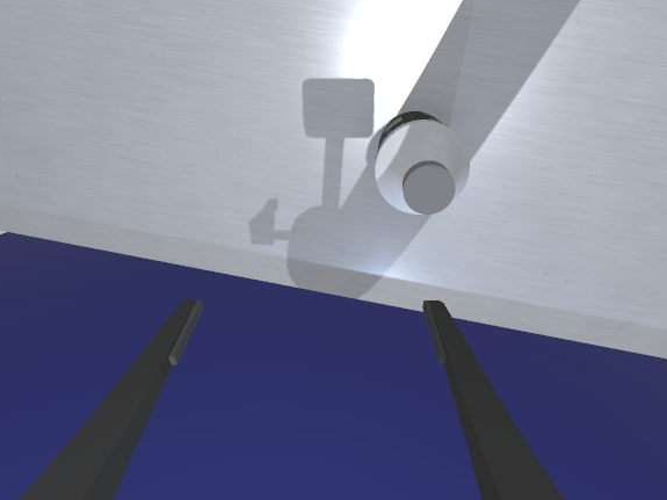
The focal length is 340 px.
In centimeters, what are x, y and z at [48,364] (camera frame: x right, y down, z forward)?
(-53.5, 21.5, 65.6)

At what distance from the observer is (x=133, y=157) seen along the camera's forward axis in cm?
39.1

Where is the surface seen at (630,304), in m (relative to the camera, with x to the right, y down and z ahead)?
(0.347, 0.063, 0.380)

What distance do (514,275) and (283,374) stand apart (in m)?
0.499

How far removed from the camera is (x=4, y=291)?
2.673 ft

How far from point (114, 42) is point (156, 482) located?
57.1cm

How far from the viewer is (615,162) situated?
0.317 metres

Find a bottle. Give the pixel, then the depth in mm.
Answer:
(425, 176), 191 mm

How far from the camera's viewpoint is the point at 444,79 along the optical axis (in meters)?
0.308

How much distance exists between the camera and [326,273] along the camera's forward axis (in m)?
0.423

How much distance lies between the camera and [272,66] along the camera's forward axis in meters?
0.326

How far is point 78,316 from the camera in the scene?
2.543 feet

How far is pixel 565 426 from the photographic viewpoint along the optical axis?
670 mm

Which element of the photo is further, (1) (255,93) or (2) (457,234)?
(2) (457,234)

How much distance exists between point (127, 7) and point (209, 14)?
0.082m

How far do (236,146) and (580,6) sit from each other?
1.117ft
